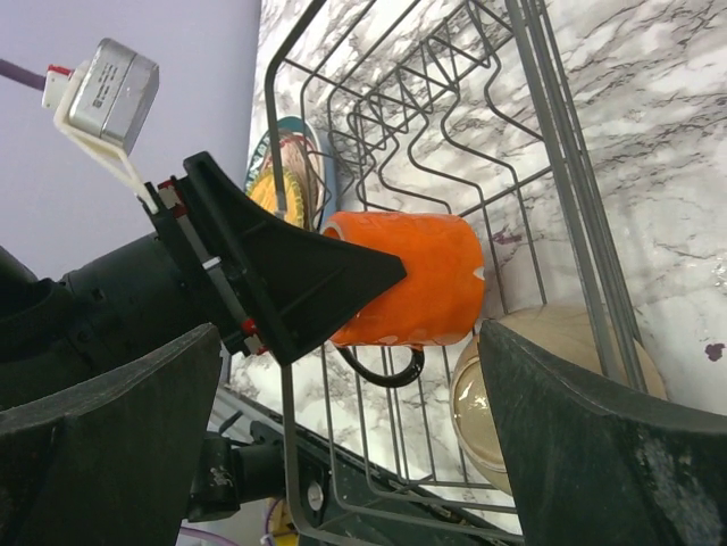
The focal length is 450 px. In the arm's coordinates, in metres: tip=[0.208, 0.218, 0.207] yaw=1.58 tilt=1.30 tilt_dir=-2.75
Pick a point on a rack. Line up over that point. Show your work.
Rack: at (462, 127)
Spot straight below the gripper: (618, 350)
Offset right in the image ≈ -0.096 m
Offset up in the image ≈ 0.190 m
Image right, in the arm's axes = (cos(yaw), sin(yaw)) = (cos(1.58), sin(1.58)) = (-0.009, 1.000)
Image up, in the arm's axes = (-sin(yaw), cos(yaw)) = (-1.000, -0.009)
Move = offset right * image right + offset up * image up = -0.096 * (-0.009, 1.000) + 0.190 * (-1.000, -0.009) = (-0.189, -0.098) m
New position = tip + move = (0.208, 0.218) + (-0.189, -0.098) = (0.019, 0.120) m
Length of the move = sqrt((-0.189)^2 + (-0.098)^2) = 0.213 m
Lined up already (within 0.02 m)? 0.213 >= 0.02, so no
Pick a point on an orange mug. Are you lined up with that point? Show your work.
Orange mug: at (429, 307)
Spot straight below the gripper: (618, 350)
Offset right in the image ≈ -0.060 m
Offset up in the image ≈ 0.026 m
Image right, in the arm's axes = (cos(yaw), sin(yaw)) = (cos(1.58), sin(1.58)) = (-0.009, 1.000)
Image up, in the arm's axes = (-sin(yaw), cos(yaw)) = (-1.000, -0.009)
Move = offset right * image right + offset up * image up = -0.060 * (-0.009, 1.000) + 0.026 * (-1.000, -0.009) = (-0.025, -0.060) m
New position = tip + move = (0.208, 0.218) + (-0.025, -0.060) = (0.183, 0.158) m
Length of the move = sqrt((-0.025)^2 + (-0.060)^2) = 0.065 m
Lined up (within 0.02 m)? 0.065 >= 0.02, so no
